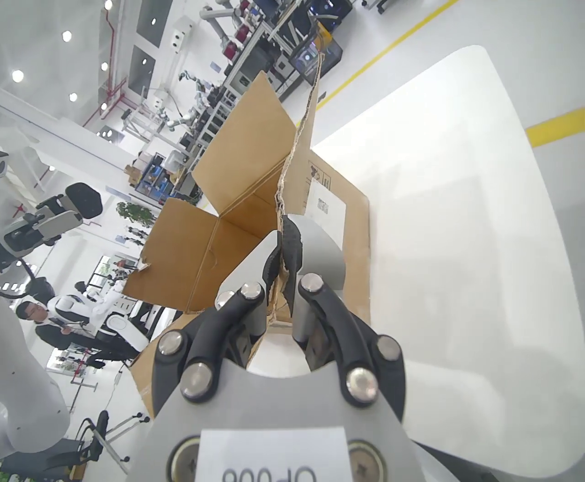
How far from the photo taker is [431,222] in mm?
262

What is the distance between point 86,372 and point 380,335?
5419mm

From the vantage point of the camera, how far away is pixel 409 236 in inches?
10.80

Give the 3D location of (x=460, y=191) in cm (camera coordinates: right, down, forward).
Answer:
(21.4, -5.1, 25.1)

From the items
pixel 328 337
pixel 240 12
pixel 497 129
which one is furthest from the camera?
pixel 240 12

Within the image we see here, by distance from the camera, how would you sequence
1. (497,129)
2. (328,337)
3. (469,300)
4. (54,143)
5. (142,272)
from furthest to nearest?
(54,143) > (142,272) > (497,129) > (469,300) > (328,337)

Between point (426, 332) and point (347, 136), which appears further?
point (347, 136)

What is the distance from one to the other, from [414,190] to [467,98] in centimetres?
16.6

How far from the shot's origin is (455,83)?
324mm

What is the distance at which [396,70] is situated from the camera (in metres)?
1.375

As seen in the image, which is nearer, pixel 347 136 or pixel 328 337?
pixel 328 337

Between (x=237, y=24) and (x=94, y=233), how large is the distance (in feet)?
16.712

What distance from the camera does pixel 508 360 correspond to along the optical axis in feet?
0.515

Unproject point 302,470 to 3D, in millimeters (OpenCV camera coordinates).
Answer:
(4, 49, 42)

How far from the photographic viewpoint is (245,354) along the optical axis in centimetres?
8.5

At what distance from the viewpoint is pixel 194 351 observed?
64 millimetres

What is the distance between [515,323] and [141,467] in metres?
0.259

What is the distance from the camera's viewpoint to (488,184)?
229 millimetres

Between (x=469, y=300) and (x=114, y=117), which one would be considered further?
(x=114, y=117)

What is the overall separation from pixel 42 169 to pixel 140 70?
3214 mm

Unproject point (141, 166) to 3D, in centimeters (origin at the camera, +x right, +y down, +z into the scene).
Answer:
(-300.8, -142.9, 459.1)

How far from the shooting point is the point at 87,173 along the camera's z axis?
4.330 meters

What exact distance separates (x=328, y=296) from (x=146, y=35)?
277.71 inches
